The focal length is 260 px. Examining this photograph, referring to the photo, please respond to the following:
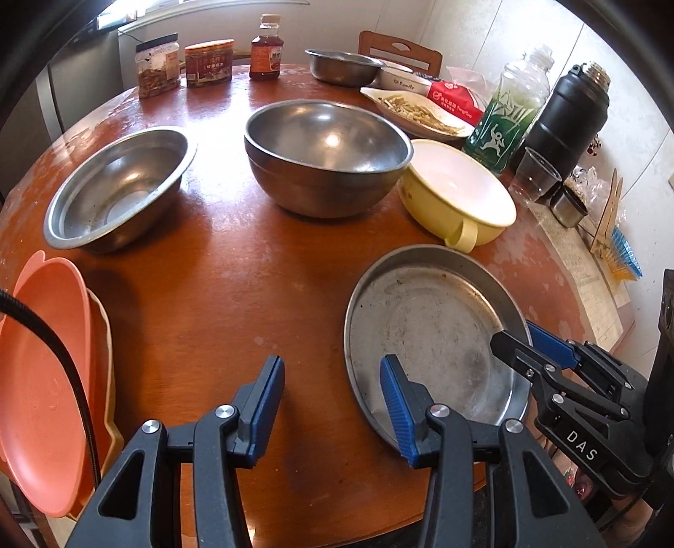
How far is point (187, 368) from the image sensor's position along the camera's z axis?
0.121 metres

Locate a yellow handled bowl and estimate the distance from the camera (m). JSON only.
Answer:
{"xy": [459, 194], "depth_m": 0.220}

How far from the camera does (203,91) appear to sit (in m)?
0.311

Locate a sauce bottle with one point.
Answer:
[266,49]

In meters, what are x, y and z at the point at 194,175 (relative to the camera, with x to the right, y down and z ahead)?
(-0.128, -0.107, 0.193)

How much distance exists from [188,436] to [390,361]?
0.285 feet

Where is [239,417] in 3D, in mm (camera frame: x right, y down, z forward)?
(-32, 41, 75)

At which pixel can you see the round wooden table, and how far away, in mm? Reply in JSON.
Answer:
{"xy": [236, 287], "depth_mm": 149}

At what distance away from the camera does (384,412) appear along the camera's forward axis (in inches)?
4.99

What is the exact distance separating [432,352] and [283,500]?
0.399ft

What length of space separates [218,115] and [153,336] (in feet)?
0.991

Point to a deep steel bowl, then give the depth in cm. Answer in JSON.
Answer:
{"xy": [324, 156], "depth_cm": 18.7}

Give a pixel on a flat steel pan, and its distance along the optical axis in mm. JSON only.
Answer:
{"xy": [430, 333], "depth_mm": 155}

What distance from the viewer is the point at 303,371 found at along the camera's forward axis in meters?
0.133

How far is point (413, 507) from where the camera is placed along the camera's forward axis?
102 mm

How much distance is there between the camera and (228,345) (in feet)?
0.432

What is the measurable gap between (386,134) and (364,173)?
0.272 feet

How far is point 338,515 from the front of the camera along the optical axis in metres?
0.097

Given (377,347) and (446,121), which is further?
(446,121)

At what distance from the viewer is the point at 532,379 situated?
11.3 cm

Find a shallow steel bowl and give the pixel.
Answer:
[118, 186]

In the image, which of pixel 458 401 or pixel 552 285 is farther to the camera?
pixel 552 285

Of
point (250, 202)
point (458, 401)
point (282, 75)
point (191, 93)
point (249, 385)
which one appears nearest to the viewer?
point (249, 385)
